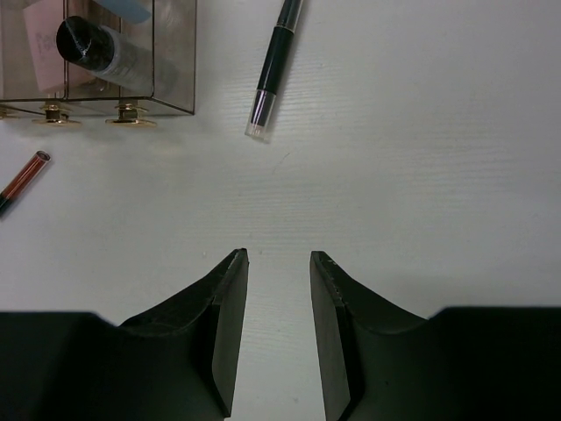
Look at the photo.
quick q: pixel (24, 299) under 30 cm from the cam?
Nope
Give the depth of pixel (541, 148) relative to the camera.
Depth: 0.228 m.
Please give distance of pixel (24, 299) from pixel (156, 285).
Looks like 0.175 m.
